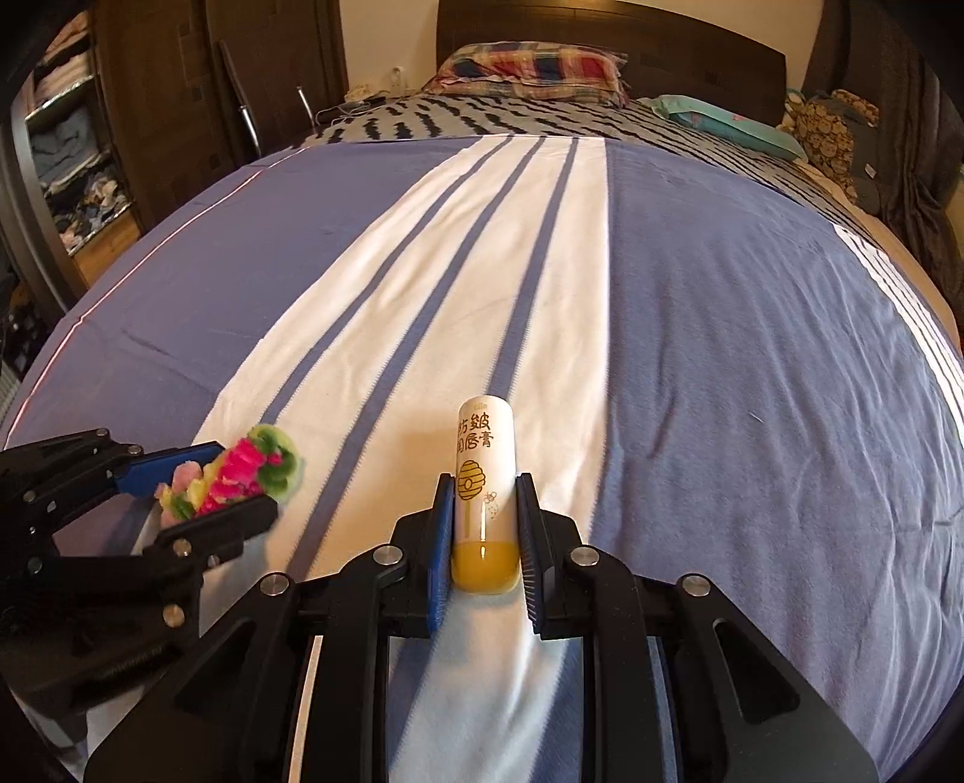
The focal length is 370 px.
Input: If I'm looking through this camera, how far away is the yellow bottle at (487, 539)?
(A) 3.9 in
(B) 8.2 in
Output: (A) 3.9 in
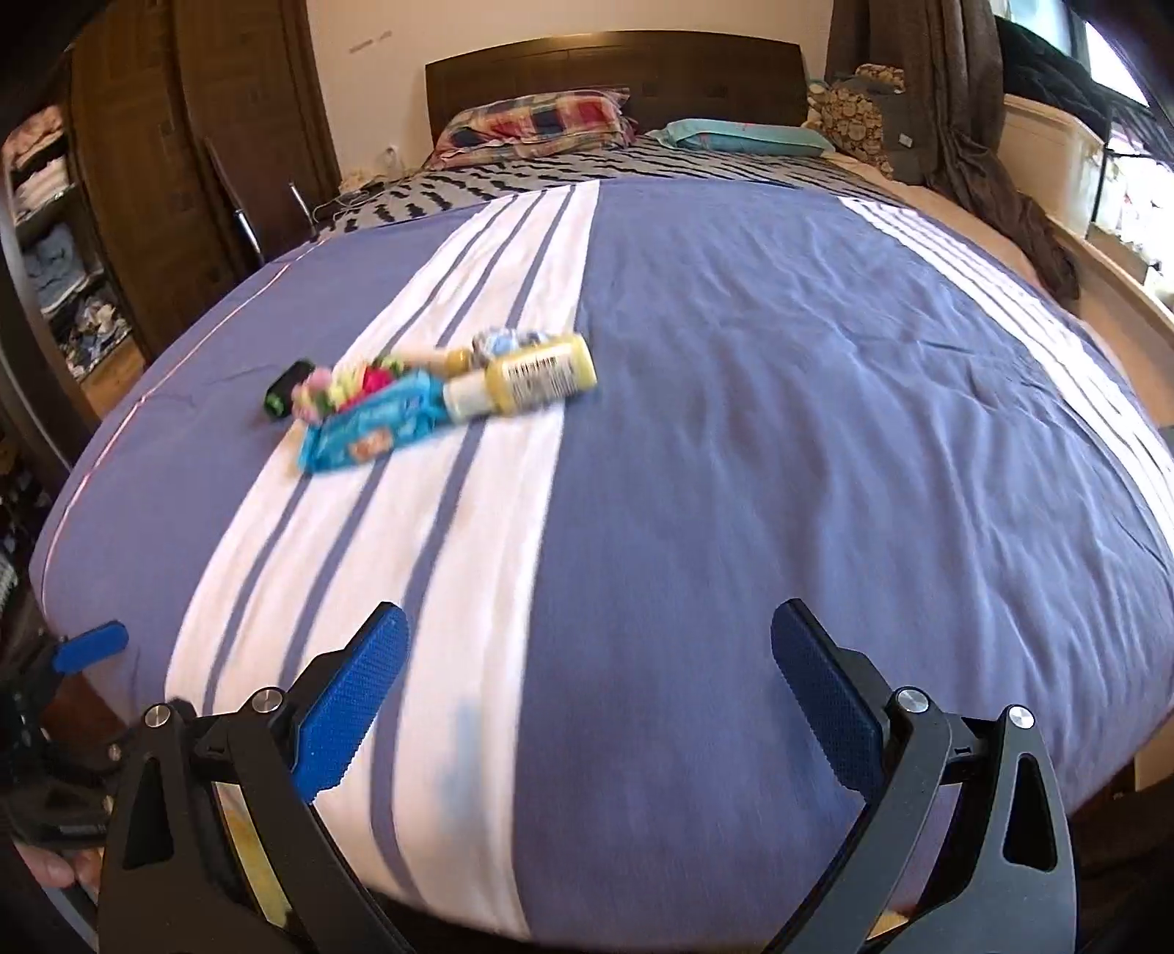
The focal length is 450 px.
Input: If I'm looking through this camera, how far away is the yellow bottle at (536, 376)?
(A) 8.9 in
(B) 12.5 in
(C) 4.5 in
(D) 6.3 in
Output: (A) 8.9 in
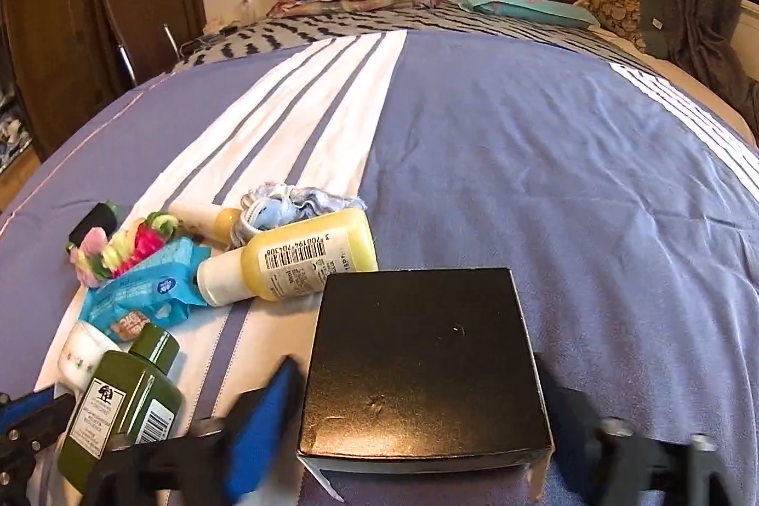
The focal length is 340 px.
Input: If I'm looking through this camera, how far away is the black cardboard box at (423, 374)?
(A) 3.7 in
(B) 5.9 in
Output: (A) 3.7 in
